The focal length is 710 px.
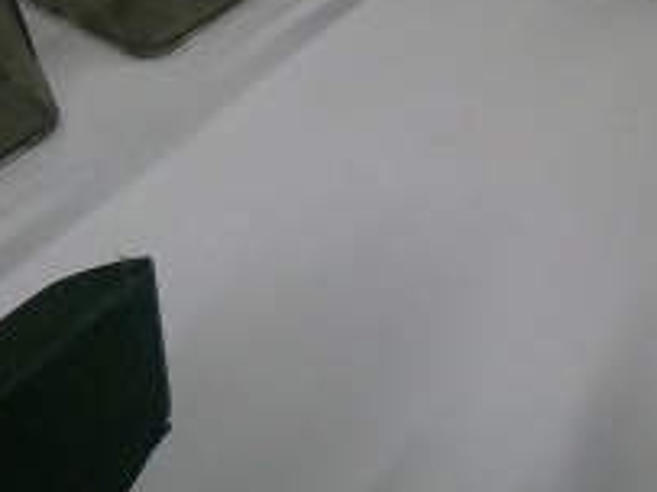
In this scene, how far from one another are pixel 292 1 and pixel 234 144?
7.4 centimetres

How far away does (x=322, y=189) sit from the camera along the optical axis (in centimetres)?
19.7

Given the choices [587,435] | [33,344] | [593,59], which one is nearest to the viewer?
[33,344]

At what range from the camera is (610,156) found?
0.20 meters

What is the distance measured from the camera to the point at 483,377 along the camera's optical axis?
15.8 cm

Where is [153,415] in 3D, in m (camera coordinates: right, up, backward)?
(-0.020, -0.020, -0.086)

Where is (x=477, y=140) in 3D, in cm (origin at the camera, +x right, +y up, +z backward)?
(4.5, 3.1, -20.6)

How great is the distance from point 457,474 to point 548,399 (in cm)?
2.7

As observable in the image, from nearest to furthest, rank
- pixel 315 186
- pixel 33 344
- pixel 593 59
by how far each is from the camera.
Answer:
pixel 33 344 → pixel 315 186 → pixel 593 59

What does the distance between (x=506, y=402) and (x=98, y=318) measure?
0.340 ft

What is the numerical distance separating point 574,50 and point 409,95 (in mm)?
63

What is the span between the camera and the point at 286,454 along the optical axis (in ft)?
0.49

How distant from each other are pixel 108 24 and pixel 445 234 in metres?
0.13

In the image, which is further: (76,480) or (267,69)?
(267,69)

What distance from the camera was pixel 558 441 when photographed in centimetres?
14.7

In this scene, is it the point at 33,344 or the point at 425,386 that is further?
the point at 425,386

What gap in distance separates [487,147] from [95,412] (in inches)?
6.06

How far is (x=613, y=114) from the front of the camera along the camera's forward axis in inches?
8.30

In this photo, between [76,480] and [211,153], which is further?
[211,153]

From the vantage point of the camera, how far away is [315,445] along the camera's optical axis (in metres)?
0.15

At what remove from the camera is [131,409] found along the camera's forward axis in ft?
0.27

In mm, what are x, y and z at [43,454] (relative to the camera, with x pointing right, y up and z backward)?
(-25, -19, -69)

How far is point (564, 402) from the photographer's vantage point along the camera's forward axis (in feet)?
0.50
